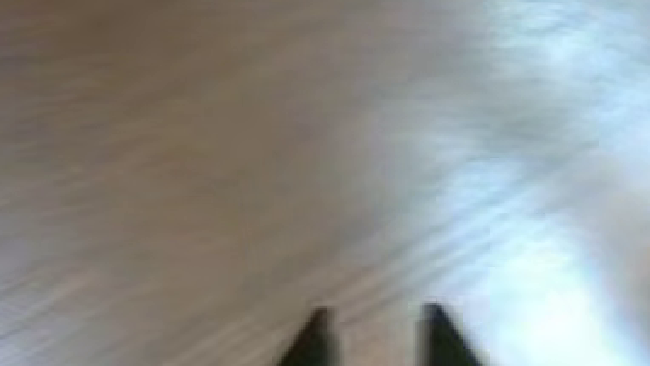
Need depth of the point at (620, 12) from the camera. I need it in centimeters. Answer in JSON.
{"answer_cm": 17.8}
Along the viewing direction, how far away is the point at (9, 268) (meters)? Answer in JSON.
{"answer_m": 0.145}
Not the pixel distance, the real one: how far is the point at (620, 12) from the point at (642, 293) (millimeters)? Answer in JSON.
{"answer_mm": 175}
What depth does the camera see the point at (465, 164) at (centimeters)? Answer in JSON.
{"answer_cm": 18.6}
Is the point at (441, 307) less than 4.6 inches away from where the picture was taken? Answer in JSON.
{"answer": false}
